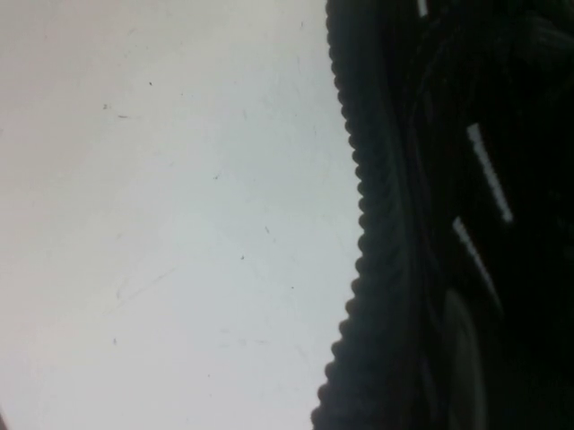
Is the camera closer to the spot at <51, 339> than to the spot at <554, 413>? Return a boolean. false
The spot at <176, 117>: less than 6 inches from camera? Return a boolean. false
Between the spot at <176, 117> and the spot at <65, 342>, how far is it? approx. 6.0 inches
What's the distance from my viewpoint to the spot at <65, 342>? approx. 12.5 inches
